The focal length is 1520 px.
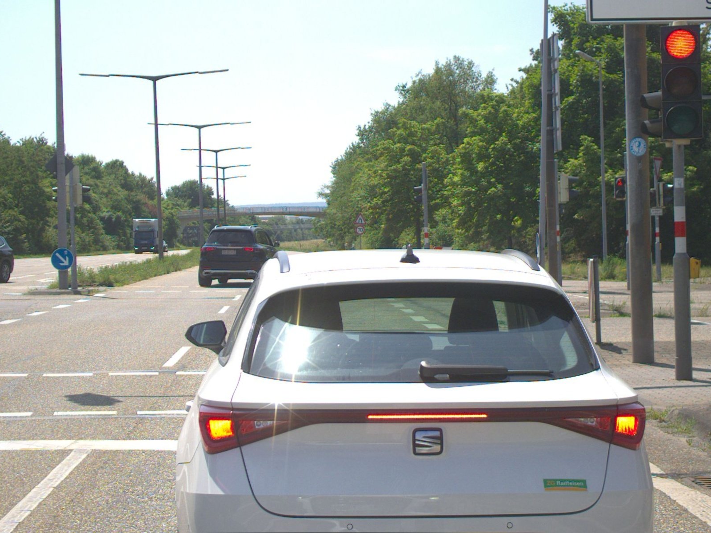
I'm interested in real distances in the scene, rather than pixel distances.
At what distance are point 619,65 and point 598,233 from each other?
6.78 meters

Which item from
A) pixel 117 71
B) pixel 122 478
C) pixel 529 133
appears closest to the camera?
pixel 122 478

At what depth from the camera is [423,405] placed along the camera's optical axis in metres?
4.79

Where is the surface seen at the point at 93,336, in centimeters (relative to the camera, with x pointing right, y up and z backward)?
(-388, -103, -2247)

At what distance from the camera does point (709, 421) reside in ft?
37.9

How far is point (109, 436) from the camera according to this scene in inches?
448

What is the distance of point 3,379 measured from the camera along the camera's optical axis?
1572cm

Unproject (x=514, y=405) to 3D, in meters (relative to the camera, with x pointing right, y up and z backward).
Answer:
(0.50, -0.44, -4.81)

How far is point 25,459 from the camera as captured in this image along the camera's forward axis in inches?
403

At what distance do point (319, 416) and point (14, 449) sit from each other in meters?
6.46

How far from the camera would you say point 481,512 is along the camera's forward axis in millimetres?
4727

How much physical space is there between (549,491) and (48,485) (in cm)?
508

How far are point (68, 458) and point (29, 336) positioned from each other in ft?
41.8

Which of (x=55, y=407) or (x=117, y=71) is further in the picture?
(x=117, y=71)

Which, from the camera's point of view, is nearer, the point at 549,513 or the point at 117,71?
the point at 549,513

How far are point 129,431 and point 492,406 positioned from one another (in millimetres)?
7292

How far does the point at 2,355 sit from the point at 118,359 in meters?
1.57

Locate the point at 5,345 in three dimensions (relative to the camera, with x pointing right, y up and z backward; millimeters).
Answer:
(-4834, -1084, -20984)

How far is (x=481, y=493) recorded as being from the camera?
4756mm

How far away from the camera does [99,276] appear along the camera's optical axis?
148 feet

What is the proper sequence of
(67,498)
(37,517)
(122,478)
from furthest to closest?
(122,478), (67,498), (37,517)

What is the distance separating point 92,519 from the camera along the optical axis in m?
8.17
